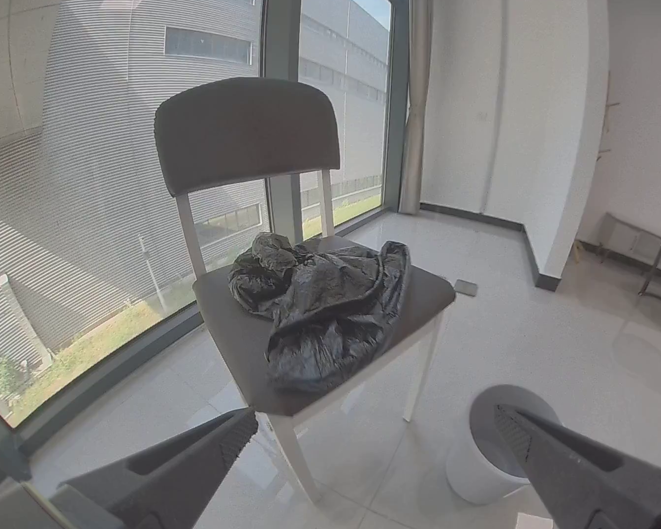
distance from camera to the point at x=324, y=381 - 25.8 centimetres
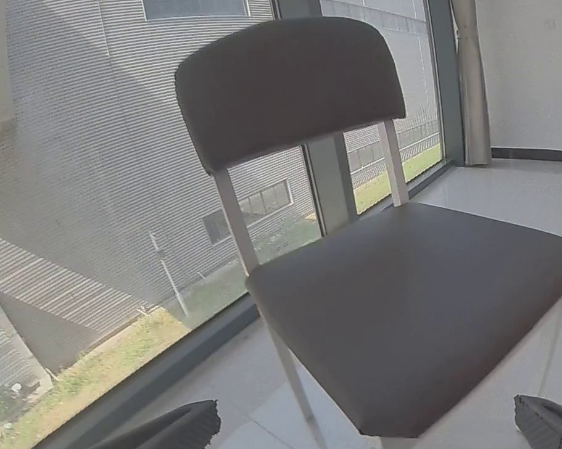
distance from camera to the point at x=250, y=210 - 115.1 centimetres
